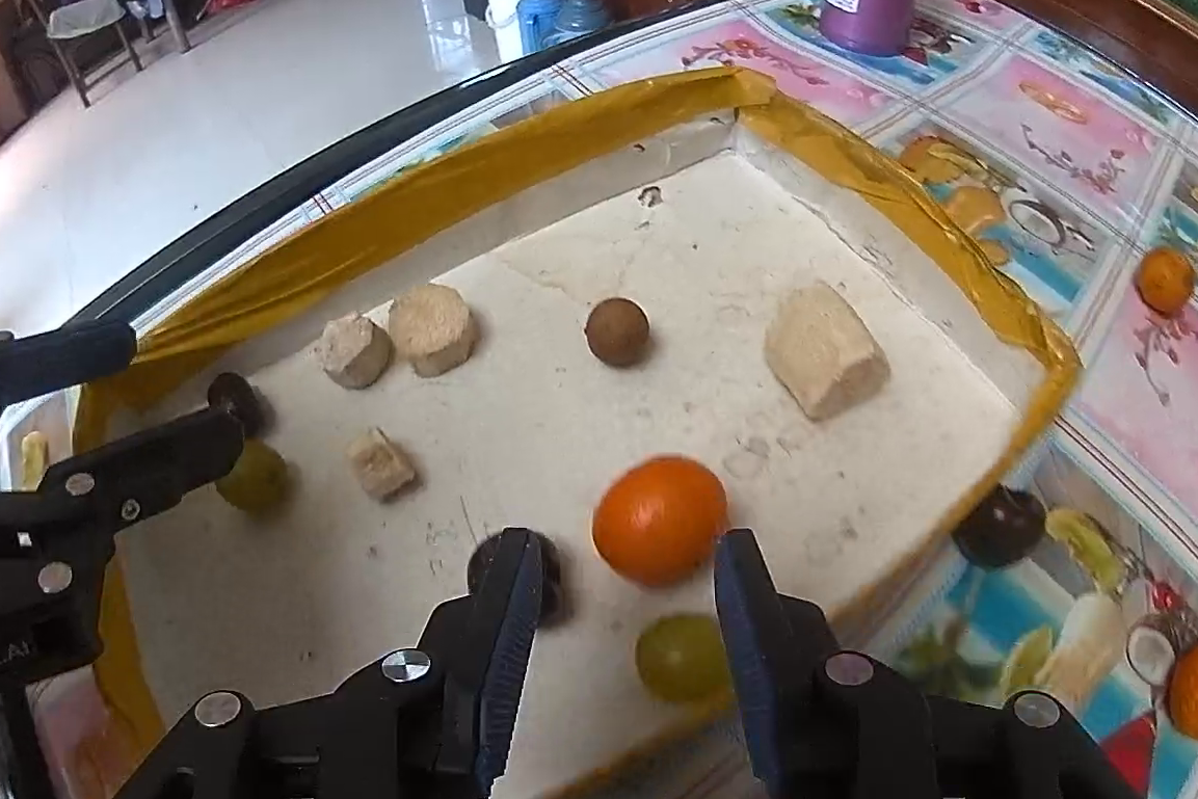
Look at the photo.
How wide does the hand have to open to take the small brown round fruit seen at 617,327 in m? 0.021
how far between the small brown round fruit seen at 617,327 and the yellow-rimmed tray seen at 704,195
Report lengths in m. 0.088
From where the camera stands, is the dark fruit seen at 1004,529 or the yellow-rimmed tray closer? dark fruit
